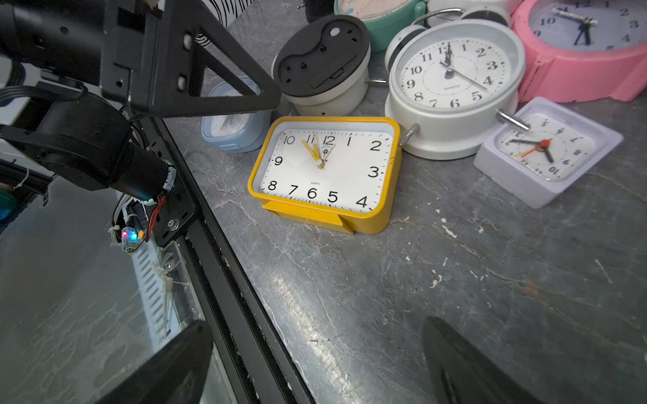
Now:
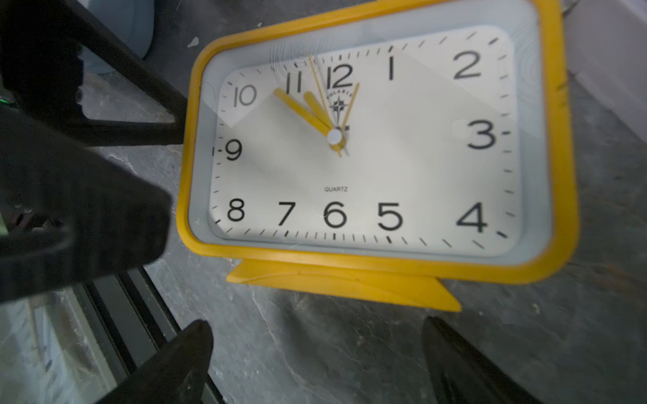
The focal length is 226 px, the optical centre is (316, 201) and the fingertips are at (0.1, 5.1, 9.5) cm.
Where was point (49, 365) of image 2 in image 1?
[168, 332]
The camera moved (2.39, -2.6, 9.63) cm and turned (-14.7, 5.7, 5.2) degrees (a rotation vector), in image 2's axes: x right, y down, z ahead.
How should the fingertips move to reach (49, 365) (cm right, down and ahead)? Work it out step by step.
In image 1: (168, 332)
Lens distortion: small
Corrected for the turn = (168, 332) rotated by (14.7, -5.7, -5.2) degrees = (163, 282)
Parallax in x = 163 − 49 = 114 px
Pixels from centre = 163 − 316 = -153 px
Depth = (focal length × move right − pixels from centre × move ahead) / parallax = (226 × 2.39 − (-153) × 9.63) / 114 = (540.14 − (-1473.39)) / 114 = 2013.53 / 114 = 17.7 cm
Right of the camera ≈ -21.0 cm
Down from the camera ≈ 12.1 cm
From the fingertips = (right, down, depth) − fingertips = (-21.0, 12.1, 17.7) − (0.1, 5.1, 9.5) = (-21.1, 7.0, 8.2) cm
Would closing now pinch that exact spot? no
